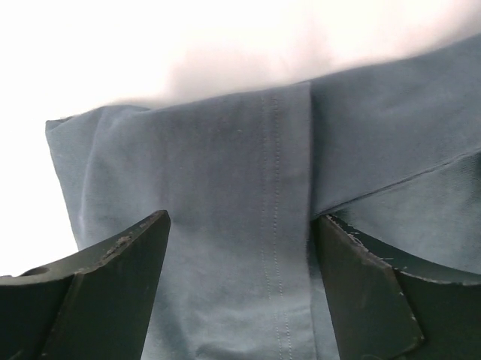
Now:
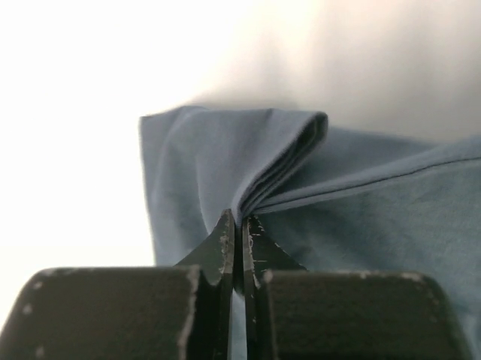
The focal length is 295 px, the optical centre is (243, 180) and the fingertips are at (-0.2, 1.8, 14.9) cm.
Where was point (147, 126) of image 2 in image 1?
[57, 133]
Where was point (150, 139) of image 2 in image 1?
[65, 149]
